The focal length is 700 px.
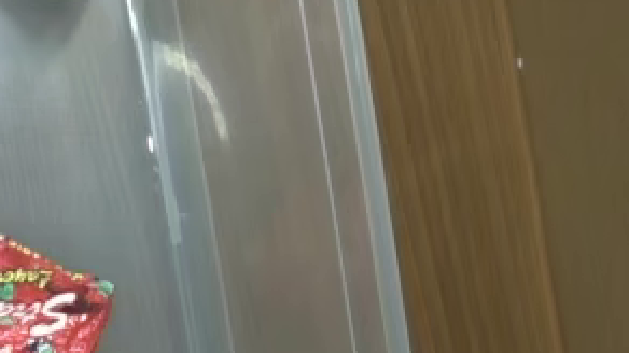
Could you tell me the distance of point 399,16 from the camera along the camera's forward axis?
1.220 feet

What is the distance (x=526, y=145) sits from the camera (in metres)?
0.41

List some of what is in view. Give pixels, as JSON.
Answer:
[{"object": "clear tub", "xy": [294, 125]}]

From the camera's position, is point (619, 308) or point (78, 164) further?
point (619, 308)

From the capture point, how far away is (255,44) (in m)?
0.23

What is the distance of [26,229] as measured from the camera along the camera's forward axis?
0.760ft

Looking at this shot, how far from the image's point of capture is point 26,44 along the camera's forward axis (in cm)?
23.9

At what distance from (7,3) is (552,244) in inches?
12.46

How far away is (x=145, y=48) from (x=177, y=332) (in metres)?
0.11

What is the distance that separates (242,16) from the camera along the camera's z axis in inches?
9.31

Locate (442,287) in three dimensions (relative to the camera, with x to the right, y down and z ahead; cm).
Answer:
(6.6, 5.8, 37.1)

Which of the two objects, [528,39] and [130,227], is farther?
[528,39]

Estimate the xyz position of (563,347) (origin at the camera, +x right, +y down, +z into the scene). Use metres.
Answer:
(0.146, 0.101, 0.419)

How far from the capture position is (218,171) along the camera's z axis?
0.853ft

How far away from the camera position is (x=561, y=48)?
38.8 cm

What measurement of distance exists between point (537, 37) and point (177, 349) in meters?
0.26

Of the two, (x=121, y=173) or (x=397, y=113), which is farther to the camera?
(x=397, y=113)

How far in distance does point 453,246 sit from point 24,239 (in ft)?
0.75
